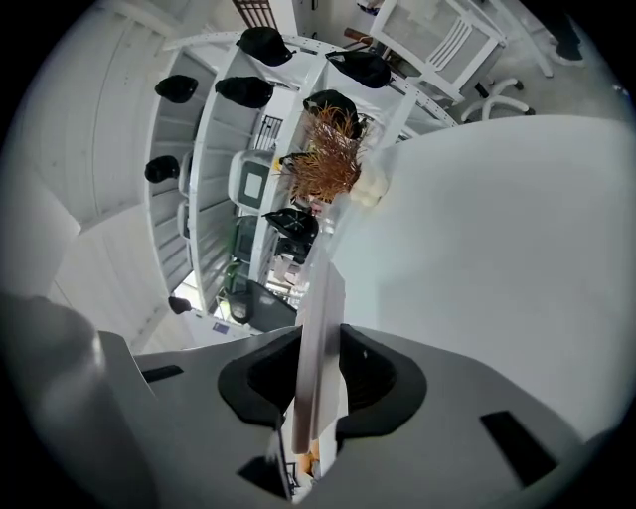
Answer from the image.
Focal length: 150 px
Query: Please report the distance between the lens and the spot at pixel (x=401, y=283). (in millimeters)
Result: about 217 mm
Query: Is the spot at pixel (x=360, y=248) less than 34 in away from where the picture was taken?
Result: yes
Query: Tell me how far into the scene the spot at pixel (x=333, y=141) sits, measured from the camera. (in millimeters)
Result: about 279 mm
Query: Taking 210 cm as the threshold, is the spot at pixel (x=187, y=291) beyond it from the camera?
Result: yes
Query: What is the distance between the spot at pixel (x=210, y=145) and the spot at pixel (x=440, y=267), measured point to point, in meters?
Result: about 1.024 m
